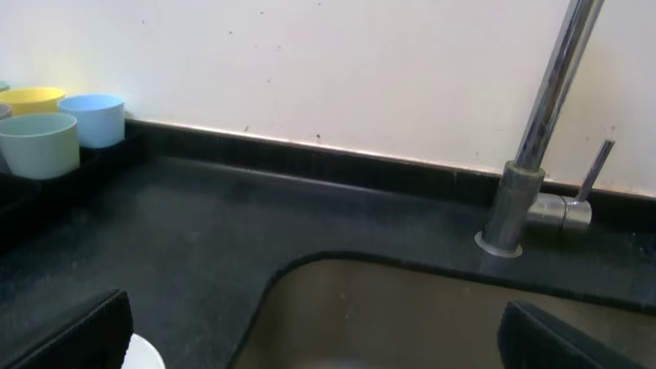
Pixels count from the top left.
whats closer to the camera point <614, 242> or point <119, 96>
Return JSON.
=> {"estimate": "point <614, 242>"}
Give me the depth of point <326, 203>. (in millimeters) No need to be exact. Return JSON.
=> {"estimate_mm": 466}
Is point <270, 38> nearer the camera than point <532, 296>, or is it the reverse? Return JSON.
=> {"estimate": "point <532, 296>"}
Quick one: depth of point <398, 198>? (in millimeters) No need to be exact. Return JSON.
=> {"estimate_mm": 497}
